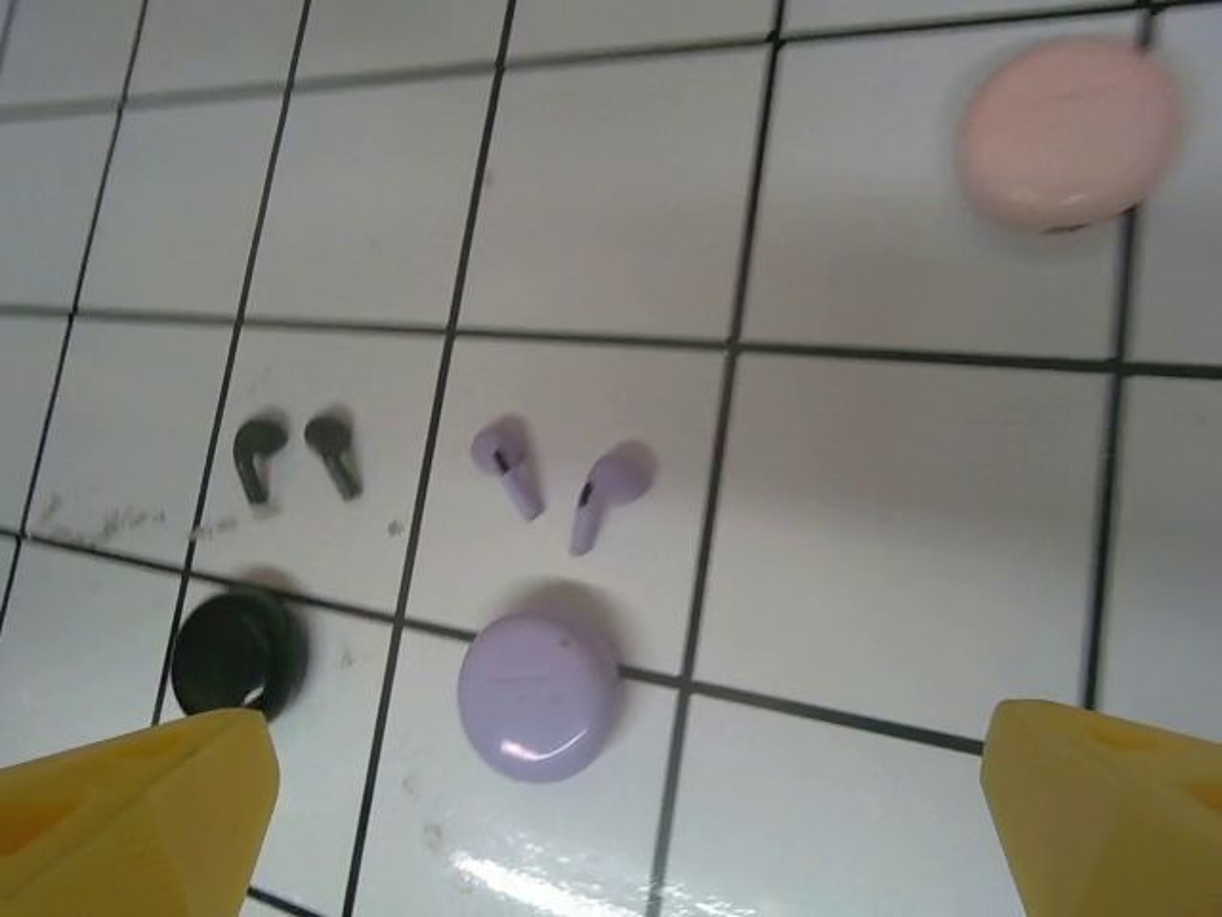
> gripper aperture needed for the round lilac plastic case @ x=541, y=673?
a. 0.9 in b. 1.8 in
b. 1.8 in
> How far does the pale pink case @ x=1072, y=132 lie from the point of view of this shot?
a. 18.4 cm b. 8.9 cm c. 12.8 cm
a. 18.4 cm
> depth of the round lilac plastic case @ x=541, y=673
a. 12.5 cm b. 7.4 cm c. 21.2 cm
c. 21.2 cm
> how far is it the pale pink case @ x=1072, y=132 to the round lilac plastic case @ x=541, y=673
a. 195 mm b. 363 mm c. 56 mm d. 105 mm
a. 195 mm
